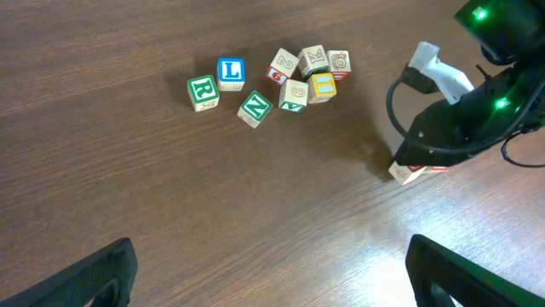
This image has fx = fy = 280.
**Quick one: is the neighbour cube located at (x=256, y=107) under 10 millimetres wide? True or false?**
False.

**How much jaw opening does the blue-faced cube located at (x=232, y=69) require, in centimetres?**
3.2 centimetres or so.

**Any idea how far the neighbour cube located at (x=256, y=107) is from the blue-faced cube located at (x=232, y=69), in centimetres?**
About 5.4 centimetres.

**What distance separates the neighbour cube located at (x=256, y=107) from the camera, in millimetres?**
Estimated at 333 millimetres.

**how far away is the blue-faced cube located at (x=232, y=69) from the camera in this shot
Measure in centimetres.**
Roughly 33.3 centimetres from the viewpoint.

